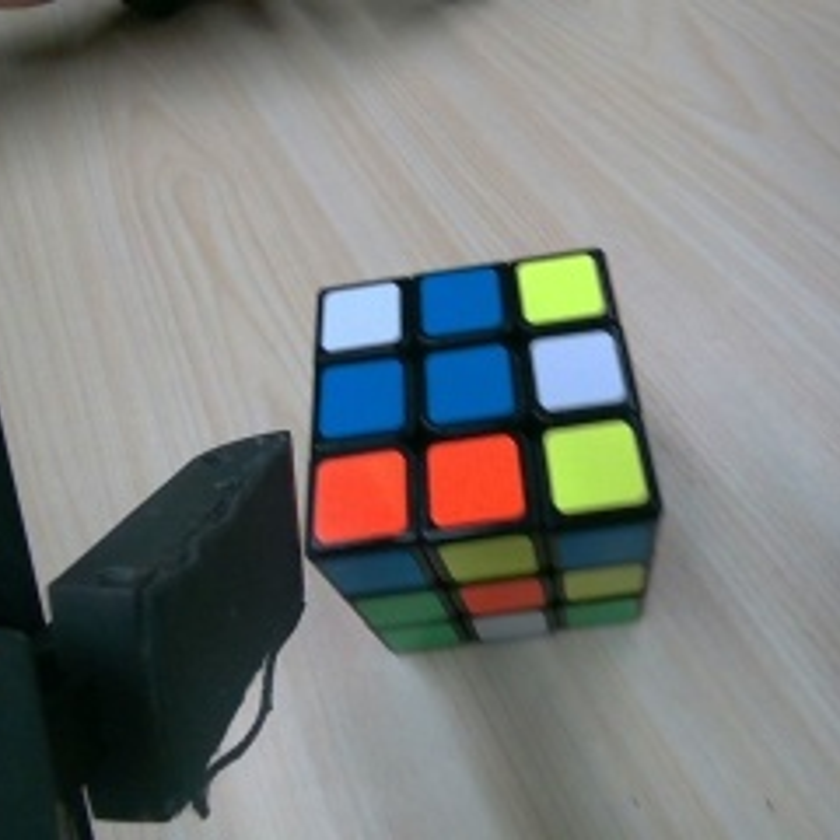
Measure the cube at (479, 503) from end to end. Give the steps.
Real size: about 7.7 cm
Opposite edges: (443, 270), (501, 640)
Size in the image = sqrt((501 - 443)^2 + (640 - 270)^2) = 375 px
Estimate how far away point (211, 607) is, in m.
0.074
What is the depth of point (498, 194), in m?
0.238
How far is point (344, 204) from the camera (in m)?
0.241
